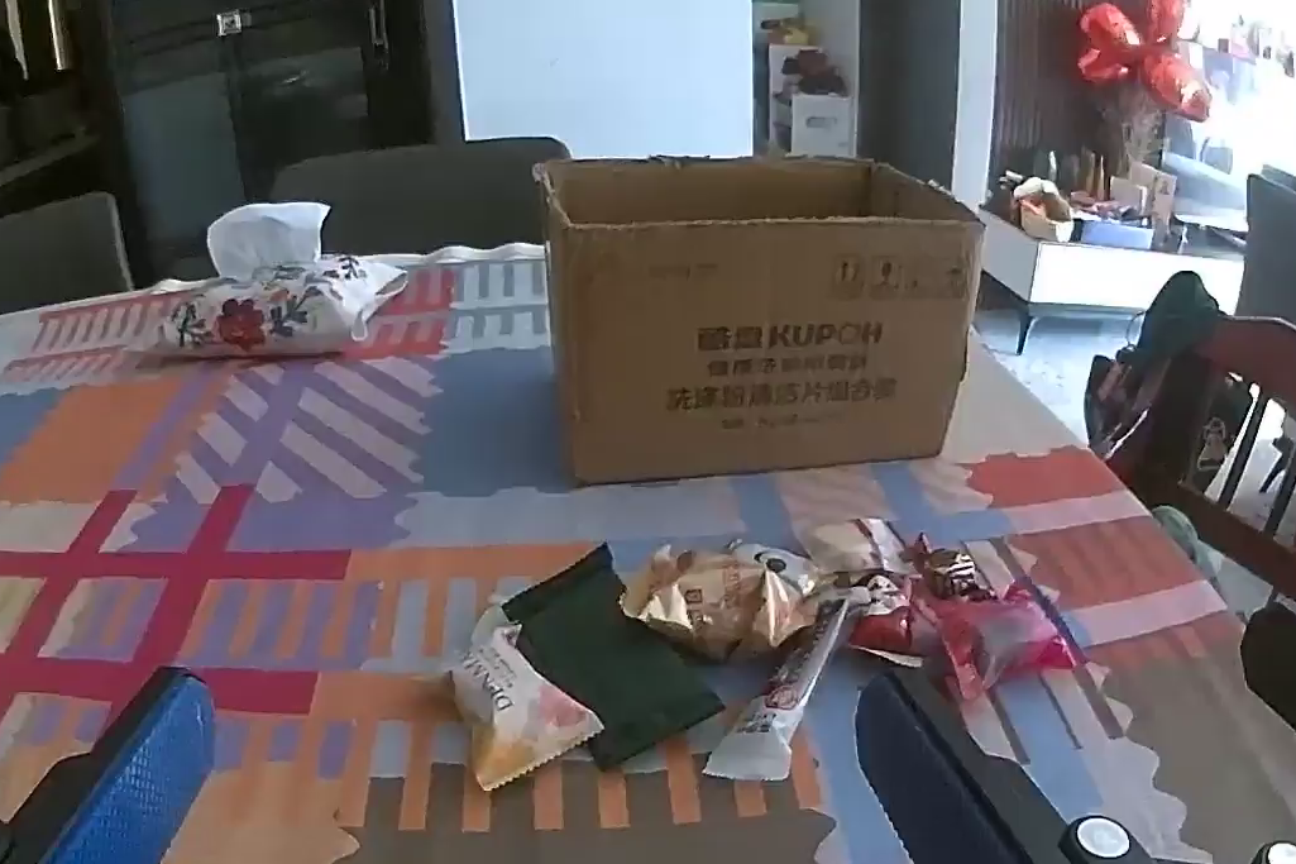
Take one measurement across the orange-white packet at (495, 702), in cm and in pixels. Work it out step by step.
Physical span ≈ 5.1 cm
Endpoints: (459, 661), (548, 762)
Span in the image = √((548 − 459)² + (762 − 661)²) = 135 px
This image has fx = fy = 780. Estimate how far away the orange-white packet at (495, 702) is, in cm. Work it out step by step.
Distance from the camera = focal length × physical span ÷ span in the image = 780 × 5.1 ÷ 135 = 29.5 cm
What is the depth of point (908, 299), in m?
0.371
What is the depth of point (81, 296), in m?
0.935
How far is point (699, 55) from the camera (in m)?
1.414
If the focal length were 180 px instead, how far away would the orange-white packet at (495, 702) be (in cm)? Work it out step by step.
Distance from the camera = focal length × physical span ÷ span in the image = 180 × 5.1 ÷ 135 = 6.8 cm
